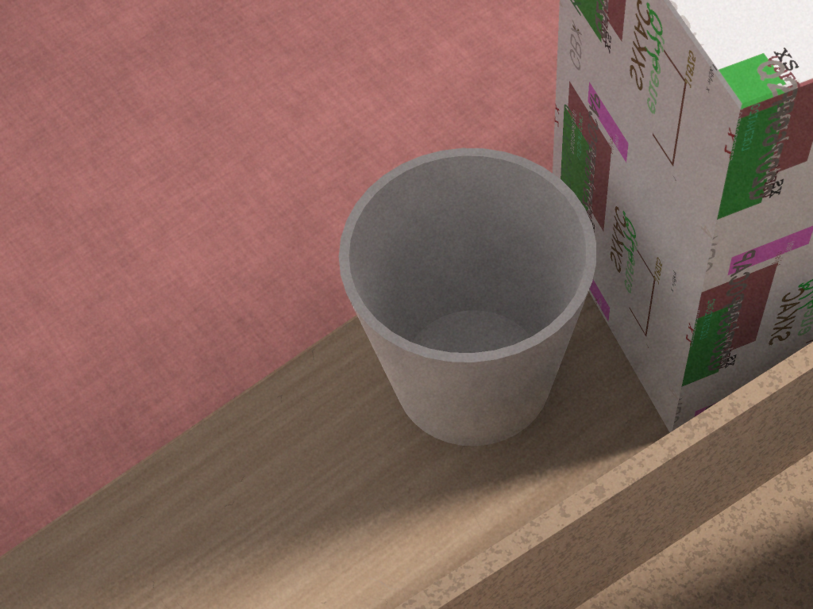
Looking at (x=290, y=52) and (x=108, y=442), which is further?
(x=290, y=52)

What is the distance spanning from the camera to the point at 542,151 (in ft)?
5.49

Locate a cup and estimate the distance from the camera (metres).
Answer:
(469, 287), 0.486 metres

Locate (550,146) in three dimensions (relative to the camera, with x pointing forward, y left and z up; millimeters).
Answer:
(1678, -167, 184)

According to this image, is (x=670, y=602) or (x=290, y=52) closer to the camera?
(x=670, y=602)

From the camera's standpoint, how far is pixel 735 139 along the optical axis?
0.34 m

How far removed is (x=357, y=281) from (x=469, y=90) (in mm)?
1326

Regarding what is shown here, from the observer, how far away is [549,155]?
1672mm

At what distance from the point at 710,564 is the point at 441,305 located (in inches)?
4.85

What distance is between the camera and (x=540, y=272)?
0.46 metres

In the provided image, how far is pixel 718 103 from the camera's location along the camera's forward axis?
339 mm

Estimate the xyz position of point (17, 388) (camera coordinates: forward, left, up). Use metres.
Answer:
(1.551, 0.418, -0.091)

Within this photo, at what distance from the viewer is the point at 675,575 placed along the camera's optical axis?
0.44m

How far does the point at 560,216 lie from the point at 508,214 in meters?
0.02

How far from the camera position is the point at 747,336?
431 mm

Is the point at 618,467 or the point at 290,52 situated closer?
the point at 618,467

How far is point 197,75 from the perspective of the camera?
176.8cm

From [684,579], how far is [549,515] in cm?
8.4
